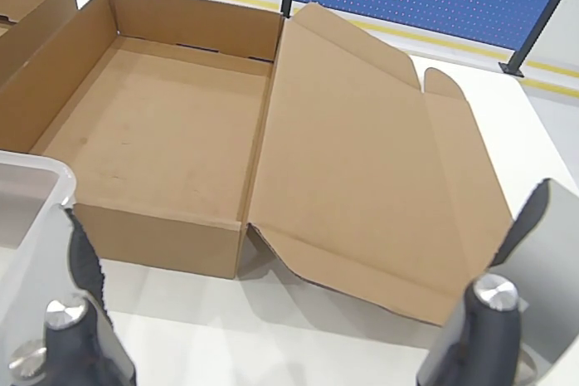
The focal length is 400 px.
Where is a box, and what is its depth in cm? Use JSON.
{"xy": [197, 122], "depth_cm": 41.7}
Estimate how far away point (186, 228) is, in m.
0.267
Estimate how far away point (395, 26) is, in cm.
237.5
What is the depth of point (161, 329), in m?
0.274
